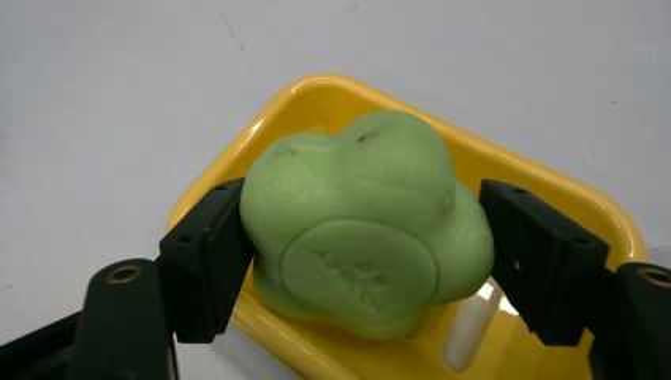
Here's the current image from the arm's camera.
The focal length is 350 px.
depth from camera for the yellow dish at x=317, y=98
In cm, please. Answer: 13.5
depth from camera for the pale stick at x=466, y=333
In cm, please. Answer: 11.6
depth from camera for the point at x=78, y=46
In cm, please. Answer: 20.3
depth from camera for the point at x=600, y=19
In cm, please. Answer: 19.3
